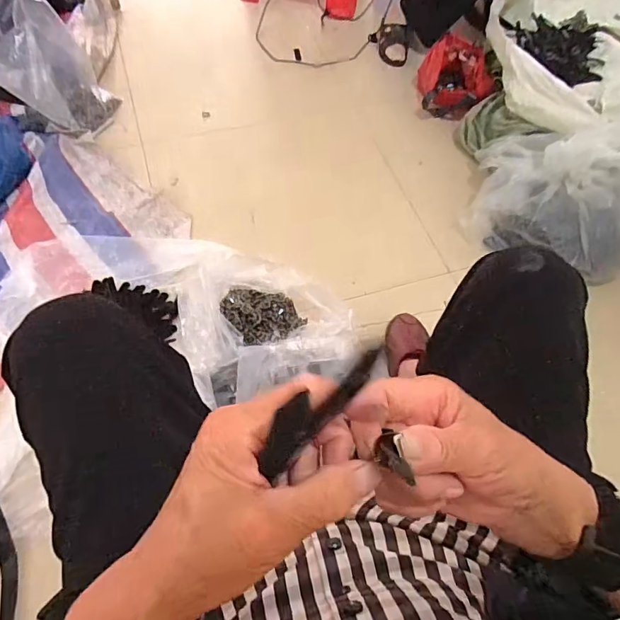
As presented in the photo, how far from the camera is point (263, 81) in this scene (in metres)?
1.364

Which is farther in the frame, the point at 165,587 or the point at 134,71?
the point at 134,71

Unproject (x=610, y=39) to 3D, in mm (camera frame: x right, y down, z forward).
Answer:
(822, -739, 1252)

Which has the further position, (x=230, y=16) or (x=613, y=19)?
(x=230, y=16)

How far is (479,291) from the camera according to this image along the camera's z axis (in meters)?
0.519

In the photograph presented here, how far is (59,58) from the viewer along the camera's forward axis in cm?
112.8

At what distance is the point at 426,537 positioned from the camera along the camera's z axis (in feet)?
1.187

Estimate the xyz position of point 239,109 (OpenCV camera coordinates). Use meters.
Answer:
(-0.203, -0.578, 1.316)

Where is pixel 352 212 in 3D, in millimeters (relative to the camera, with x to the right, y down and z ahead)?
(104, -236, 1109)

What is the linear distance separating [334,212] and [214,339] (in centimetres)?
43.9

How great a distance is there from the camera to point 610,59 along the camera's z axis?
1228 millimetres

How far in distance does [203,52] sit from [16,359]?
1.346 meters

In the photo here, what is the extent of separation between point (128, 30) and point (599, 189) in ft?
4.819

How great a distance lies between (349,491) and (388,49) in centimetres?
154.9

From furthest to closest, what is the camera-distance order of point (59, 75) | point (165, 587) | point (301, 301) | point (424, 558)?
point (59, 75), point (301, 301), point (424, 558), point (165, 587)

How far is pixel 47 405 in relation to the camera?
405 mm

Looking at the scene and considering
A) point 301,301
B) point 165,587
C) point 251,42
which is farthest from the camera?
point 251,42

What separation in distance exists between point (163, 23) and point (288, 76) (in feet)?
1.699

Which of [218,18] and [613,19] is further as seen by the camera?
[218,18]

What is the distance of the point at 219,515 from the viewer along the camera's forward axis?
0.612ft

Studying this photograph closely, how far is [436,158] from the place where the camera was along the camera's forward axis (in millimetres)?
1242

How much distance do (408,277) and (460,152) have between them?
17.84 inches

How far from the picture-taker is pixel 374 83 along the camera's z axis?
4.644ft
